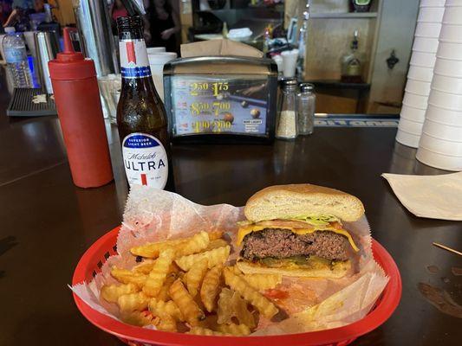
Which one is closer up, the condiment bottle at [80, 116] or the sesame-free top bun? Return JSON.
Answer: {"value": "sesame-free top bun"}
Depth check: which is nearer the camera, the melted cheese slice or the napkin dispenser? Return JSON.
Answer: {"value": "melted cheese slice"}
How wide do my fingers need to spread to hold the condiment bottle at [80, 116]? I need it in inches. Return JSON.
Answer: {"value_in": 1.9}
Can u tell how long the sesame-free top bun is
I need it in inches. Return JSON.
Answer: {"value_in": 4.7}
I'm wondering whether the glass bottle at [141, 113] is less wide than 2.9 in. Return JSON.
Answer: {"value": true}
